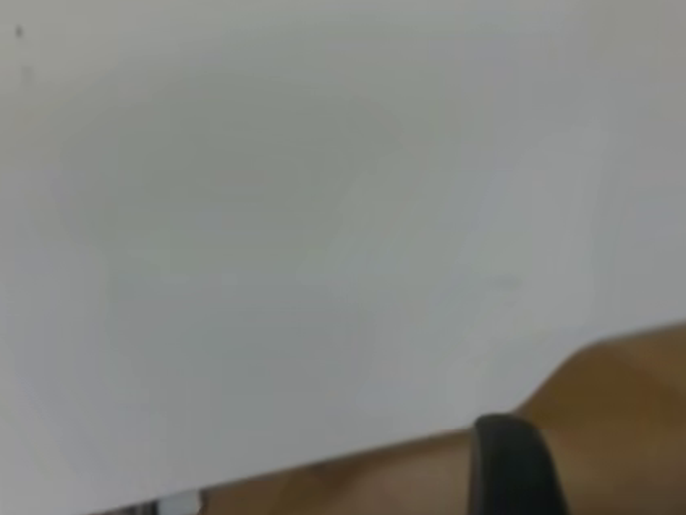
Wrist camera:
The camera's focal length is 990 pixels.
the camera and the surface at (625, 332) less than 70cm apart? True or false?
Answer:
true
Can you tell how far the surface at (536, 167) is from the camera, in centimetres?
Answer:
47.8cm
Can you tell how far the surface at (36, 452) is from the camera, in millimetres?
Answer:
453mm
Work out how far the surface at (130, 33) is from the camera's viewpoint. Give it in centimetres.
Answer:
50.2cm
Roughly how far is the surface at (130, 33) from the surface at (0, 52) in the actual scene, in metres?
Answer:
0.066m
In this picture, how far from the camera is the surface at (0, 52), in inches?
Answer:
19.8in
